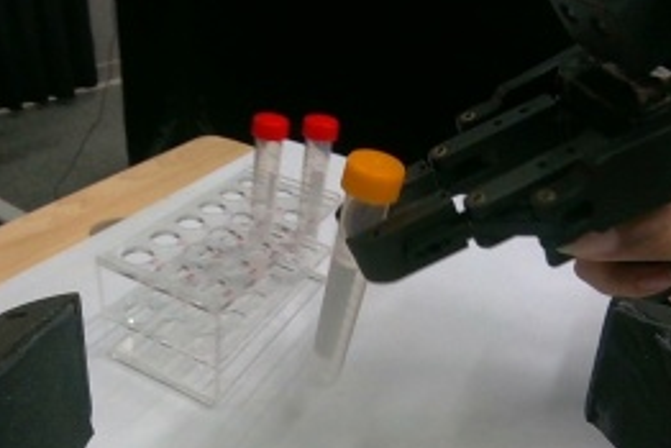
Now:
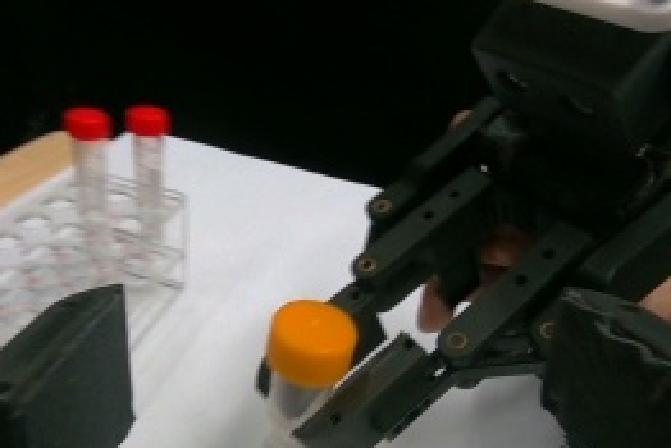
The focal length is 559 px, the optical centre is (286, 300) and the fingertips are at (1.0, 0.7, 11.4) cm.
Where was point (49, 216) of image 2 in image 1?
[225, 205]
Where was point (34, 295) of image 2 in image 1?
[216, 268]
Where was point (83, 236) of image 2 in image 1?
[252, 225]
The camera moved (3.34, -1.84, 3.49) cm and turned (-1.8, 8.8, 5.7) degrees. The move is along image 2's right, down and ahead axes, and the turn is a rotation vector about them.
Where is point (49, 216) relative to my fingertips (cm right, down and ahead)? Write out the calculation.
In image 1: (225, 205)
Lens distortion: small
With the camera's turn undone = (225, 205) rotated by (1.8, -8.8, -5.7) degrees = (125, 195)
Shift in x = 125 - 49 = 76 px
Pixels from centre = 125 - 286 = -161 px
Depth = (focal length × move right - pixels from centre × move ahead) / shift = (559 × 3.34 - (-161) × 3.49) / 76 = (1867.06 - (-561.89)) / 76 = 2428.95 / 76 = 32.0 cm
Right of the camera ≈ -13.7 cm
Down from the camera ≈ -4.9 cm
Offset = (right, down, depth) - fingertips = (-13.7, -4.9, 32.0) - (1.0, 0.7, 11.4) = (-14.7, -5.6, 20.6) cm
Would the fingertips close on that exact spot? no
